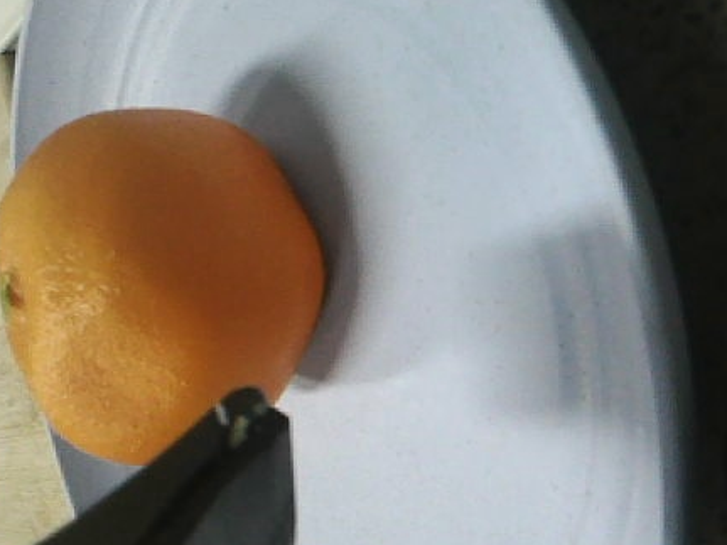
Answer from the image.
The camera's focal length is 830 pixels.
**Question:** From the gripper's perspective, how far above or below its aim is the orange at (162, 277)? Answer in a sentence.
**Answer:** Viewed through the wrist-mounted camera, the orange at (162, 277) is displaced vertically from the gripper's boresight by 0.007 metres up.

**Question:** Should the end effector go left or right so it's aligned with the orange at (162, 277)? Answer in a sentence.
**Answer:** In this image, the orange at (162, 277) sits on the gripper's left.

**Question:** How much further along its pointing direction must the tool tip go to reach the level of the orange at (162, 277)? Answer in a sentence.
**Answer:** Only counting the approach direction, the orange at (162, 277) is forward of the fingertip plane by 0.041 metres.

